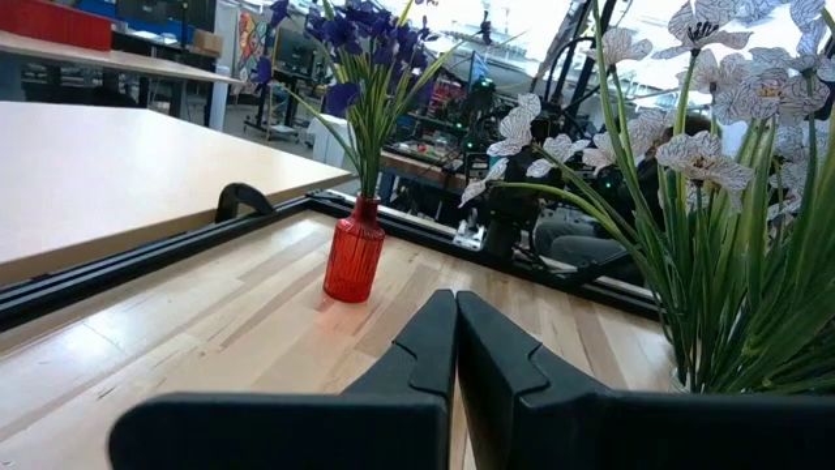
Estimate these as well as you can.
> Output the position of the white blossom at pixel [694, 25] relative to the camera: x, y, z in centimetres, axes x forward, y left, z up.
(19.1, -12.5, 9.7)
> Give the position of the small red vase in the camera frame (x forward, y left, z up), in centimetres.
(49.2, 7.3, 0.6)
